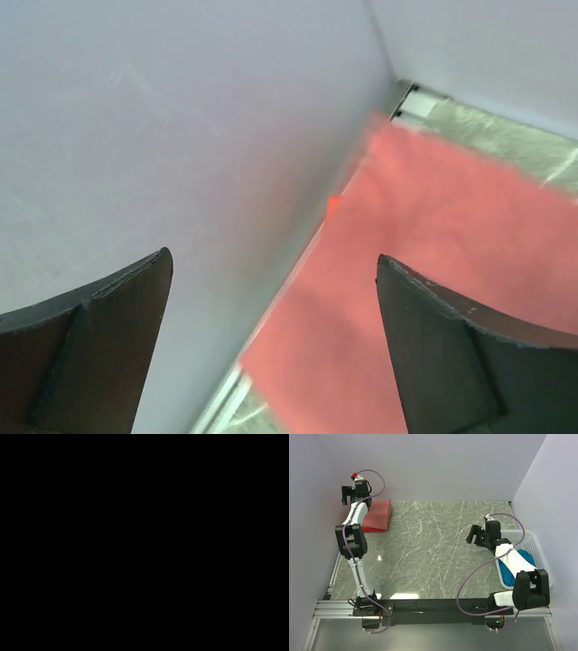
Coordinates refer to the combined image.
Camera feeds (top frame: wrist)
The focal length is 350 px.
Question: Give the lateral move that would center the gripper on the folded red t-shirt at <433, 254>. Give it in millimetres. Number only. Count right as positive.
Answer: 110

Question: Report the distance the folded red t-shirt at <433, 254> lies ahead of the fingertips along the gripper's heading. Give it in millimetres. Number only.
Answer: 62

